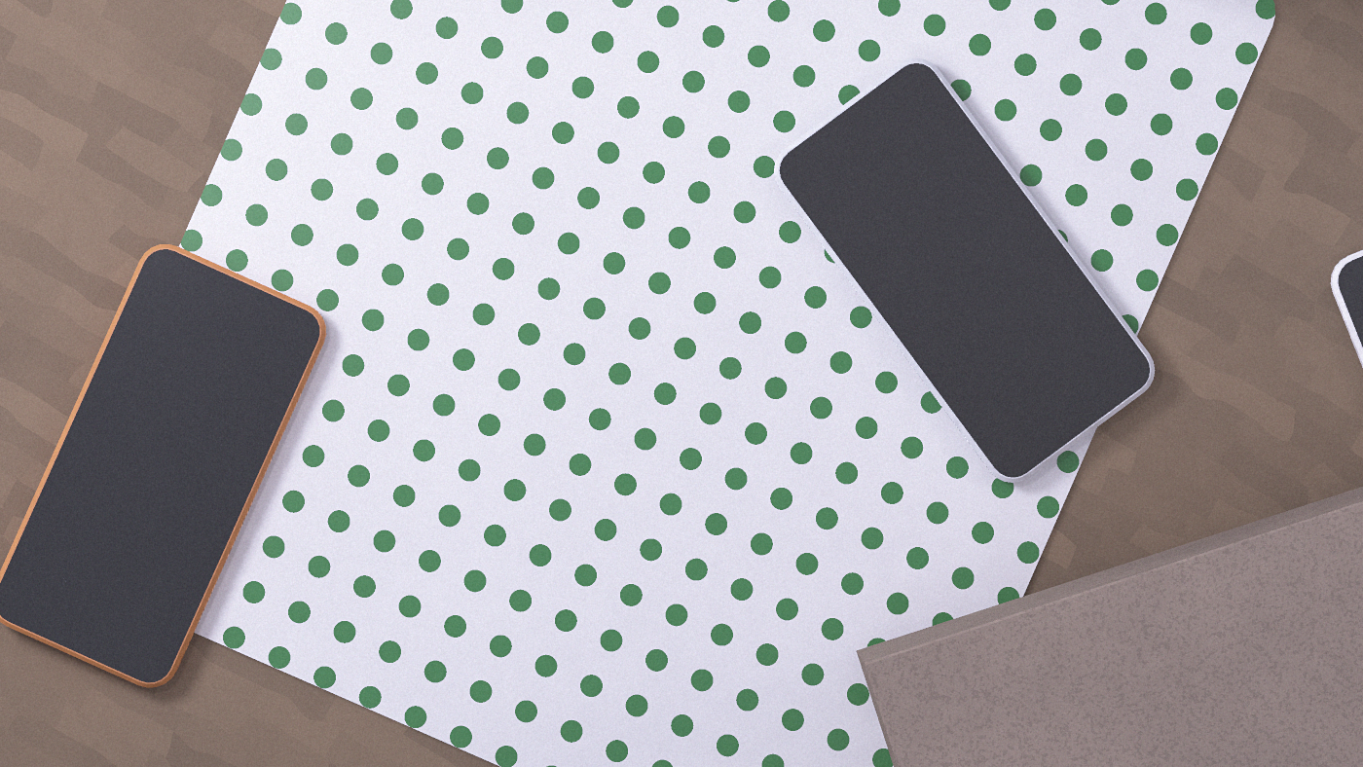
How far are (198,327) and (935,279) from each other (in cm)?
27.9

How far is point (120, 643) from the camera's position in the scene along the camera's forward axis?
200.2 centimetres

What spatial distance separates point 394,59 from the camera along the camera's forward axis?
201.0 cm

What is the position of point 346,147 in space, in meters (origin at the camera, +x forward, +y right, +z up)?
(2.010, -0.127, 0.089)

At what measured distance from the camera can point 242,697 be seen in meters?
2.011

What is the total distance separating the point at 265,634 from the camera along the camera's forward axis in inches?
79.13

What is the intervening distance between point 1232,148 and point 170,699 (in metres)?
0.453

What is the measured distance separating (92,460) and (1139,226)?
406mm

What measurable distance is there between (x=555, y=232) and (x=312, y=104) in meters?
0.104

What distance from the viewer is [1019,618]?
6.297ft

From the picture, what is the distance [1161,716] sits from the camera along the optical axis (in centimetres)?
191.9

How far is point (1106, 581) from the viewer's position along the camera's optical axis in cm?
193.6

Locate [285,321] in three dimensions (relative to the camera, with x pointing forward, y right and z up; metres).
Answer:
(2.002, -0.149, 0.023)

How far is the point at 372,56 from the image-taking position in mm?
2010

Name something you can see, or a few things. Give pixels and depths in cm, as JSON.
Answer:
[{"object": "phone", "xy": [159, 465], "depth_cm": 200.2}]
